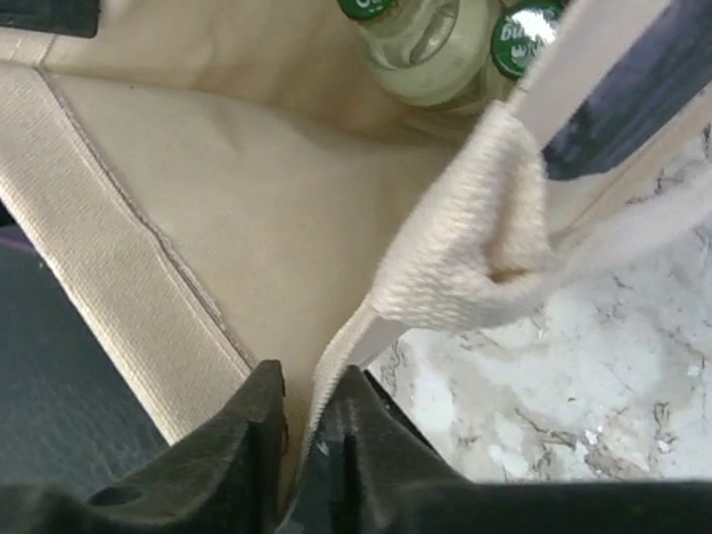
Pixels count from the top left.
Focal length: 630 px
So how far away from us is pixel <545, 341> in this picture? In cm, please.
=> In this image, the depth of pixel <545, 341> is roughly 37.6 centimeters.
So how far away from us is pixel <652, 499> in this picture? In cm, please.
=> In this image, the depth of pixel <652, 499> is roughly 3.5 centimeters.
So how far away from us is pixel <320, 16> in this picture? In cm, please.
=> In this image, the depth of pixel <320, 16> is roughly 24.5 centimeters.
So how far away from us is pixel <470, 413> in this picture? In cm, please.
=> In this image, the depth of pixel <470, 413> is roughly 39.9 centimeters.
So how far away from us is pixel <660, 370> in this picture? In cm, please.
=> In this image, the depth of pixel <660, 370> is roughly 35.0 centimeters.
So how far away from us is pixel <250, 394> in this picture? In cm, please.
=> In this image, the depth of pixel <250, 394> is roughly 11.8 centimeters.
